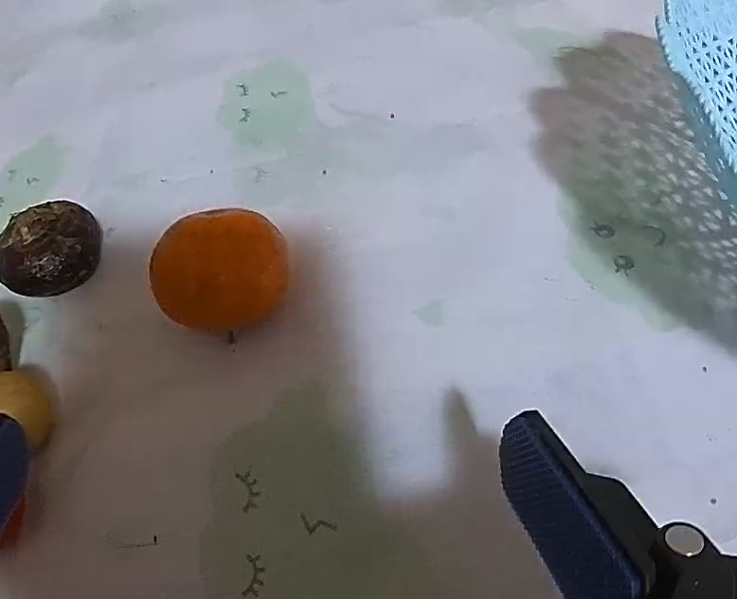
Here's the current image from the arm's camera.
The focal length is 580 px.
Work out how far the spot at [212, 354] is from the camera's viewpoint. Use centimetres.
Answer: 16.7 cm
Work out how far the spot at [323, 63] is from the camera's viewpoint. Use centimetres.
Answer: 26.7 cm
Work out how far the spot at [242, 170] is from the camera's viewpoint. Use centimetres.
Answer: 22.1 cm
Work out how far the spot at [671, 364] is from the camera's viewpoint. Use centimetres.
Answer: 14.9 cm
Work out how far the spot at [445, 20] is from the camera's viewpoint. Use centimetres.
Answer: 28.5 cm
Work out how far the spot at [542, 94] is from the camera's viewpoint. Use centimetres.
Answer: 23.3 cm
